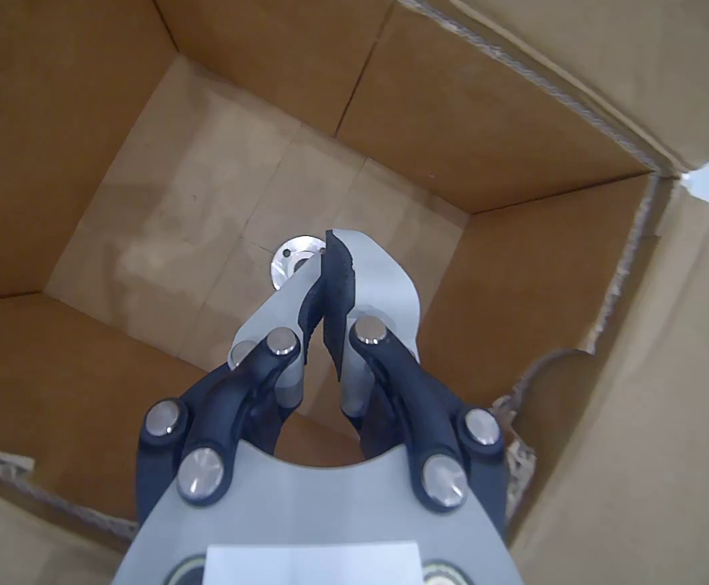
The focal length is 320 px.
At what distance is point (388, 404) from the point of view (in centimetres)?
8.2

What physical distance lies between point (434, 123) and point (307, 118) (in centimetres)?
11.2

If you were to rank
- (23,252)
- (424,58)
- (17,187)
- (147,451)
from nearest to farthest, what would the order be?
(147,451), (424,58), (17,187), (23,252)

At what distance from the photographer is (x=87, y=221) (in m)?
0.23

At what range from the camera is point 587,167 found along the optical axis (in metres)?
0.16

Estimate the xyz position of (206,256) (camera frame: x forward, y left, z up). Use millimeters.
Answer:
(251, 121, 28)

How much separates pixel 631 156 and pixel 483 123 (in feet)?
0.22

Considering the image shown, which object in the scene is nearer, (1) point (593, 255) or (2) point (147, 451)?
(2) point (147, 451)

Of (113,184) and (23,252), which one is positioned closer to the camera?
(23,252)

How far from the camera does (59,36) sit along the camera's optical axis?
124 millimetres

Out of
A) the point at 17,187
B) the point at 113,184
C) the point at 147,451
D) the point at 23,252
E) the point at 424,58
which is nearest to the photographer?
the point at 147,451

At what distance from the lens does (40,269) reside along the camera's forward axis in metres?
0.21

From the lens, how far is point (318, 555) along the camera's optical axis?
0.05 m

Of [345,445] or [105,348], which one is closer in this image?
[105,348]

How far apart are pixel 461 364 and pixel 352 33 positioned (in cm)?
20.2

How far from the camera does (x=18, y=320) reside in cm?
17.9

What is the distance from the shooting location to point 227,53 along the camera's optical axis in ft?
0.64

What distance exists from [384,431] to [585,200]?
0.17 meters

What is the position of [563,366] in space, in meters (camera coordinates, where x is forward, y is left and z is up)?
(0.160, -0.099, -0.035)

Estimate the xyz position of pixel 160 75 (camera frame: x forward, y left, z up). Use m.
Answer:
(0.218, 0.152, 0.168)

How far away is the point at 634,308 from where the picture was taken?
14.2 cm

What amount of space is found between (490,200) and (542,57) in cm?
12.8

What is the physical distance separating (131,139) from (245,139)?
9.0 centimetres
